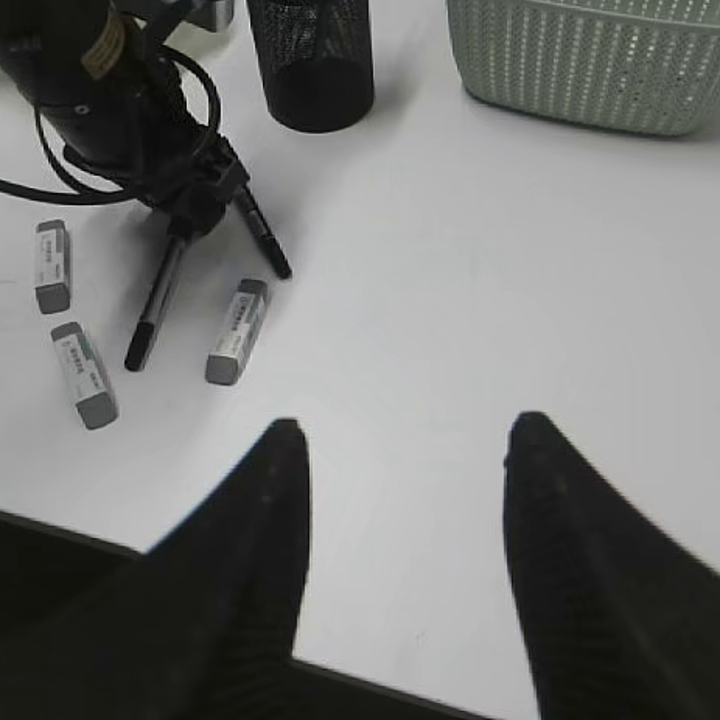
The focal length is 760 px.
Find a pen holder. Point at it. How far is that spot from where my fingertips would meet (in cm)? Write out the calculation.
Where the fingertips would meet: pixel (411, 478), depth ≈ 12.1 cm
Pen holder: pixel (310, 53), depth ≈ 46.8 cm
Ahead = object depth − fingertip depth = 46.8 − 12.1 = 34.7 cm
Right of the fingertips ≈ -6.5 cm
Down from the fingertips ≈ -18.7 cm
Total distance = √(ahead² + right² + down²) = √(34.7² + (-6.5)² + (-18.7)²) = 40.0 cm
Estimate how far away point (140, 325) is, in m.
0.399
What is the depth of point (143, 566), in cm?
7.7
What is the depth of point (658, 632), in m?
0.067
